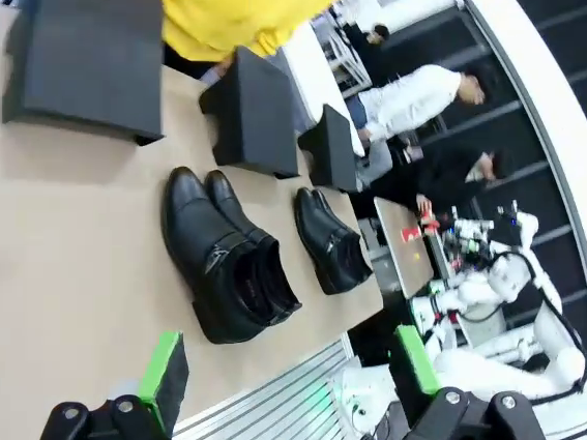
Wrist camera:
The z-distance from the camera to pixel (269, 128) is seventy-four centimetres.
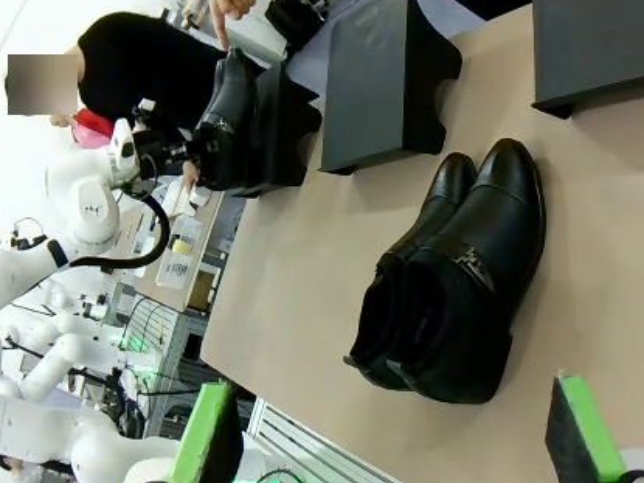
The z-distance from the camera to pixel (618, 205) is forty-four centimetres.
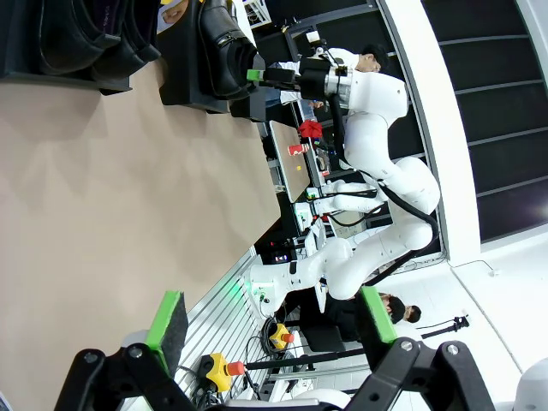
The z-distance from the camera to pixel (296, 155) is two hundred sixty centimetres.
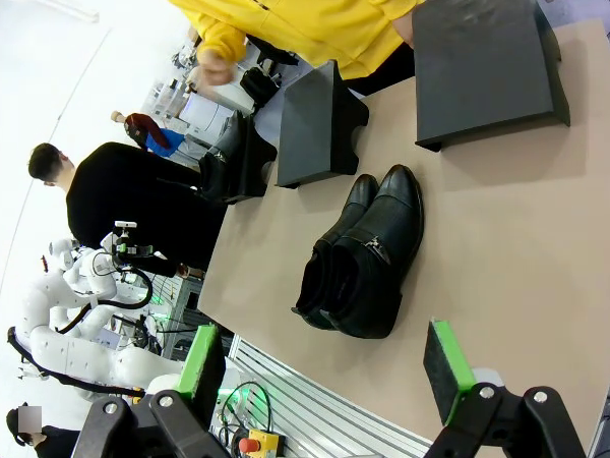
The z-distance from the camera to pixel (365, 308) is forty-seven centimetres.
